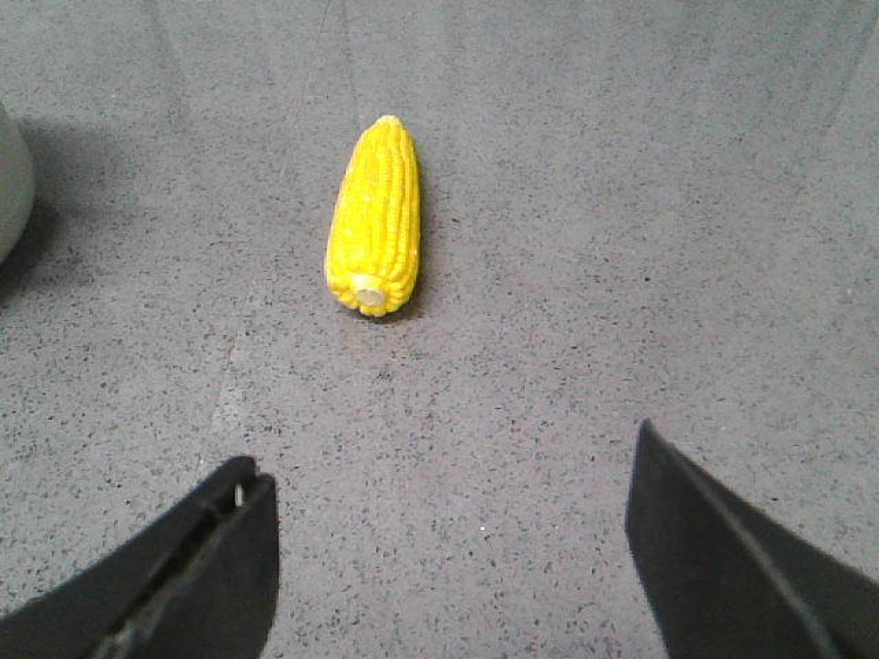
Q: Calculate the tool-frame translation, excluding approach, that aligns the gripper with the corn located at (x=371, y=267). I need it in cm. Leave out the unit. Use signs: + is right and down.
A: [-3.8, 3.1]
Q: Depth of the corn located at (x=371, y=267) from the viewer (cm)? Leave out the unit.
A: 35.6
